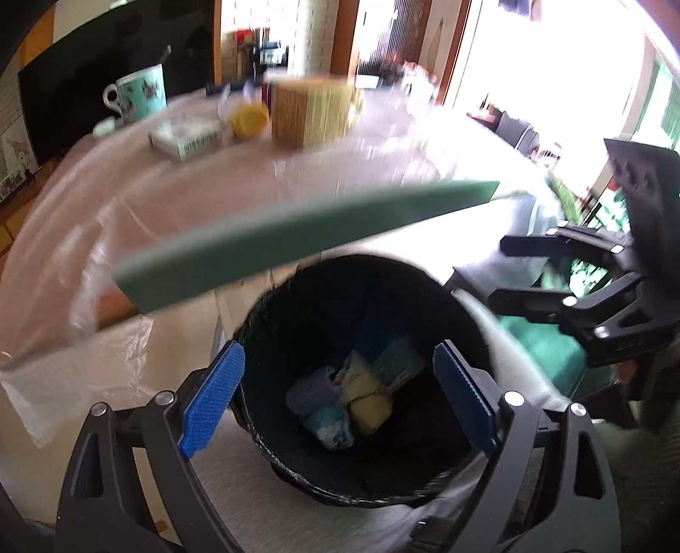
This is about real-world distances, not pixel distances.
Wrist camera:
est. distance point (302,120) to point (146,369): 49 centimeters.
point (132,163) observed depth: 18 centimeters.
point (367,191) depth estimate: 14 centimeters.
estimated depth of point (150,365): 39 centimeters.
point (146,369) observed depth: 38 centimeters.
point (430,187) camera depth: 16 centimeters.
